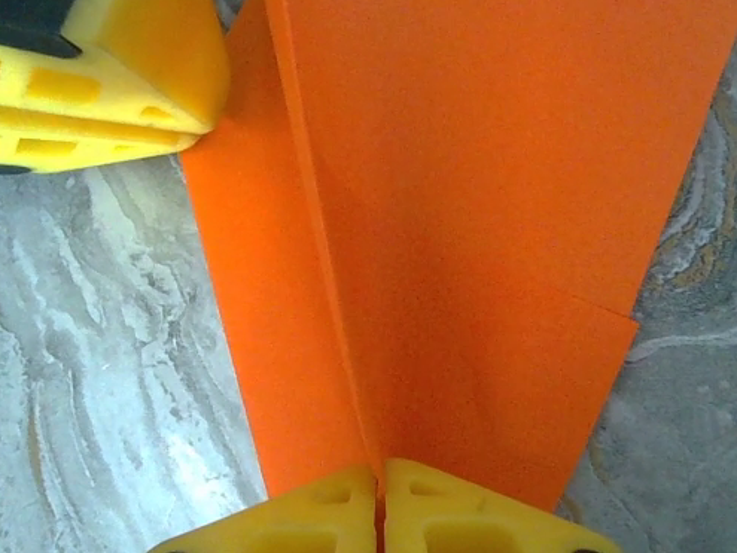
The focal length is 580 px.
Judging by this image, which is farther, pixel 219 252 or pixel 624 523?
pixel 219 252

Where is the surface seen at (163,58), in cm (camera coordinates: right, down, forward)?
(-3.2, -3.4, 9.1)

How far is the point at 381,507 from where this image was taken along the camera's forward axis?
0.076 meters

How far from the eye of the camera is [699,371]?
3.50 inches

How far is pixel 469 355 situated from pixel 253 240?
0.154 feet

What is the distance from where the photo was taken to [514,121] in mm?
102

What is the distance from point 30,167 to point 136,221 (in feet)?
0.073

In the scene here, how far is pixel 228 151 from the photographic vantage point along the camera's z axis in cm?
11.8

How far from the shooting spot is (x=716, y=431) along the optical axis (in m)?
0.087

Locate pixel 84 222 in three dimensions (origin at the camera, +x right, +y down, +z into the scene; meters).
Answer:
(-0.063, -0.012, 0.130)

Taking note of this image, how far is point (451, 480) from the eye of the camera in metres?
0.082

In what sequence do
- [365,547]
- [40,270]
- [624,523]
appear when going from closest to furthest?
[365,547]
[624,523]
[40,270]

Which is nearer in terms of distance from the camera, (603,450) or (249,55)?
(603,450)

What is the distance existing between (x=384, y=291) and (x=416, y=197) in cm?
1.8

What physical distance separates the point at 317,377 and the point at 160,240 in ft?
0.153

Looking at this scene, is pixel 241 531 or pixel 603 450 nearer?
pixel 241 531

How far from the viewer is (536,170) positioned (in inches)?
3.93

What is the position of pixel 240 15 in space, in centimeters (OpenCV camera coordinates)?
(-2.8, -5.7, 12.5)

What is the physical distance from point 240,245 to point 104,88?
0.038 m

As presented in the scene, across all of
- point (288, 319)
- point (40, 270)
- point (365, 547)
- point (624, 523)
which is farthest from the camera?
point (40, 270)

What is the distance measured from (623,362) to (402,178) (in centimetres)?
4.9

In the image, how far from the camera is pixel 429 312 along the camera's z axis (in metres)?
0.102

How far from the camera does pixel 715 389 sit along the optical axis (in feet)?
0.288
